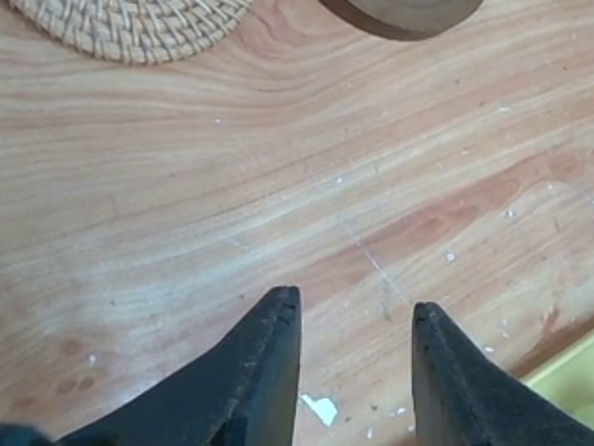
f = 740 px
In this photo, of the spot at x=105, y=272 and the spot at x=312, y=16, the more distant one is the spot at x=312, y=16.
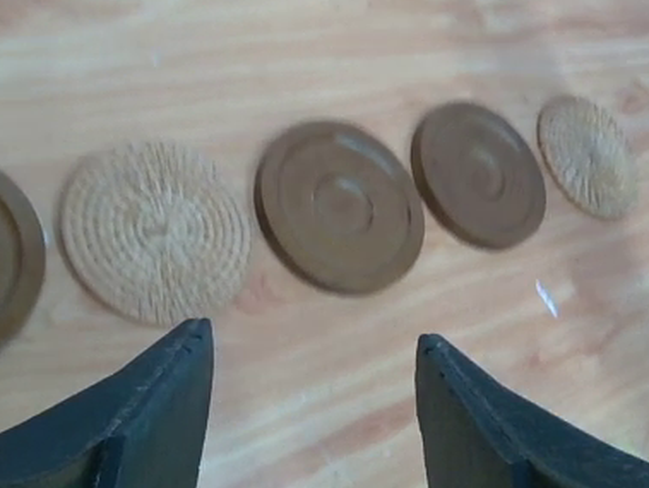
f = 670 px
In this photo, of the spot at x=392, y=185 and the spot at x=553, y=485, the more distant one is the spot at x=392, y=185.
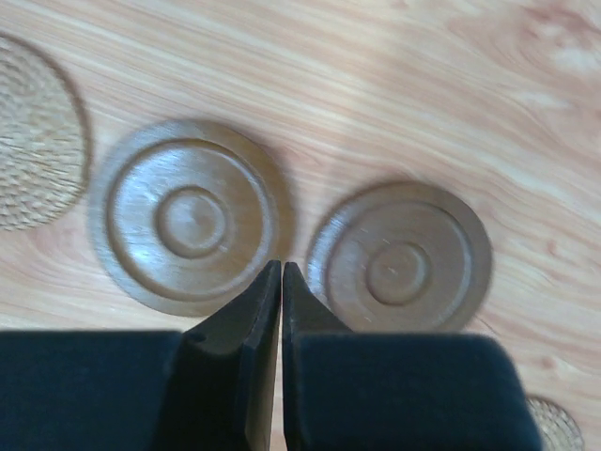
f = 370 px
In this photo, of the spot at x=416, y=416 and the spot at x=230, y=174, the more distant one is the spot at x=230, y=174.
